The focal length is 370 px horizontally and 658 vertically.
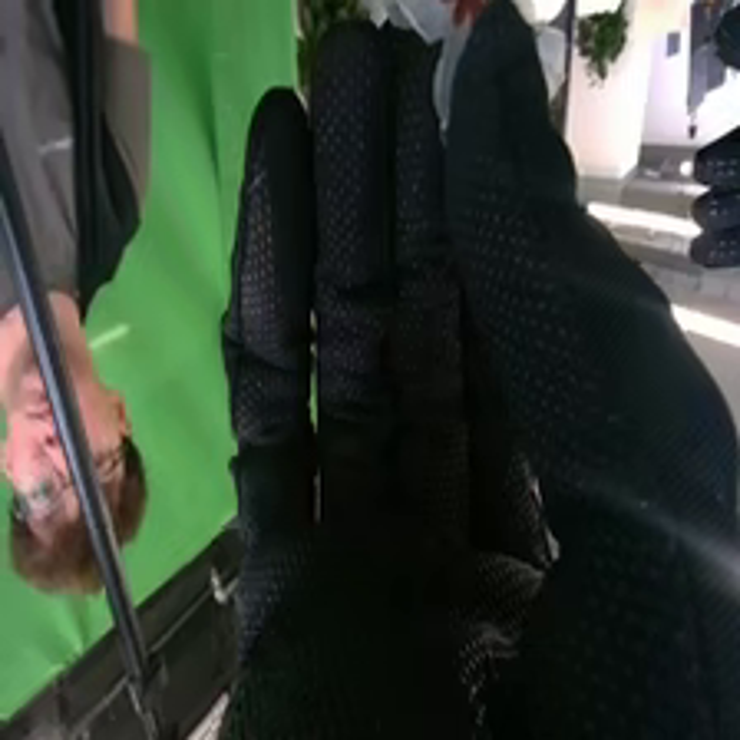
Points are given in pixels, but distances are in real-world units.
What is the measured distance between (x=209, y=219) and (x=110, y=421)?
607mm

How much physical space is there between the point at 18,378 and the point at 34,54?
290 millimetres

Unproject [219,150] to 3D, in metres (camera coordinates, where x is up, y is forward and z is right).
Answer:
(0.396, 1.203, -0.498)

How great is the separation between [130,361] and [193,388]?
0.672 feet

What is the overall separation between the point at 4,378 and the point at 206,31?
784 millimetres

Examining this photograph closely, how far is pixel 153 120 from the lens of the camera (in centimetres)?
103.8

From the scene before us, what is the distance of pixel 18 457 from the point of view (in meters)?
0.626

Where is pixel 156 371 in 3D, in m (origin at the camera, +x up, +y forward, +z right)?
(-0.007, 1.148, -0.670)

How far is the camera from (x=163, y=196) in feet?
3.559

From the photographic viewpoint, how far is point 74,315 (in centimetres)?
66.3

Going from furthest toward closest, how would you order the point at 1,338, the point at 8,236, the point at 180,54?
the point at 180,54 > the point at 1,338 > the point at 8,236

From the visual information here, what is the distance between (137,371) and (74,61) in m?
0.643

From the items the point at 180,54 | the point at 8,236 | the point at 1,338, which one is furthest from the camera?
the point at 180,54

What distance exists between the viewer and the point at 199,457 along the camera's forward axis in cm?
130.7

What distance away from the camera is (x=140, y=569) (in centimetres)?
120.1

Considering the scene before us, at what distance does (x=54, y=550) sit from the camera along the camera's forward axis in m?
0.652

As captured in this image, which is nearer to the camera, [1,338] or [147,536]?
[1,338]

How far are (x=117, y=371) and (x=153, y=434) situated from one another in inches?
6.43

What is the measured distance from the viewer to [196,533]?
1343 millimetres

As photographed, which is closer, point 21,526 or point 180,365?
point 21,526

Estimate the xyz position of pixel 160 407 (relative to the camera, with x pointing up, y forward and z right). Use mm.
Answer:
(-72, 1172, -674)

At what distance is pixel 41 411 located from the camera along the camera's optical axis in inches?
24.14
